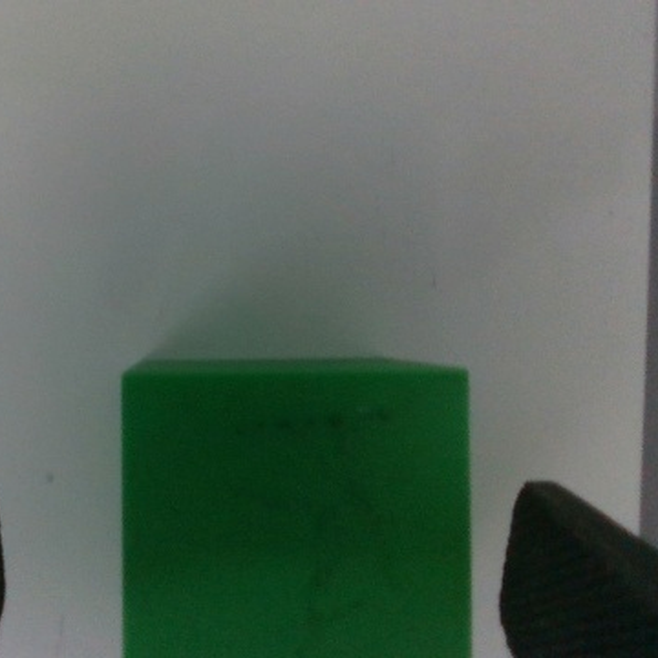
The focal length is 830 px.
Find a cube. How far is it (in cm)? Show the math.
Location: (295, 503)
Edge pixels: (123, 508), (470, 508)
Span in pixels = 470 − 123 = 347 px
Actual span ≈ 5.0 cm
Depth = focal length × actual span ÷ span in pixels = 830 × 5.0 ÷ 347 = 12.0 cm
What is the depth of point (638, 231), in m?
0.172
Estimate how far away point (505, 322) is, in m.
0.170
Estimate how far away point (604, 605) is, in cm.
9.2
